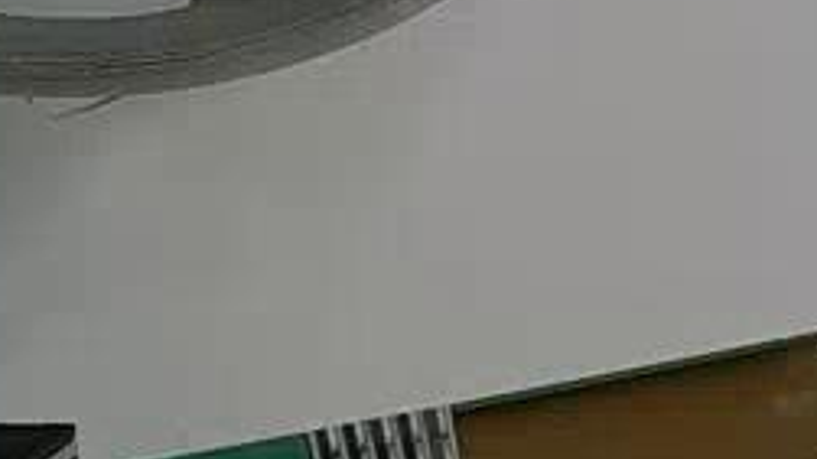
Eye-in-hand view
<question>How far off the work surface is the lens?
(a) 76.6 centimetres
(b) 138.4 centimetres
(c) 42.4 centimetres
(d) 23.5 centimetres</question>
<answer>(d)</answer>
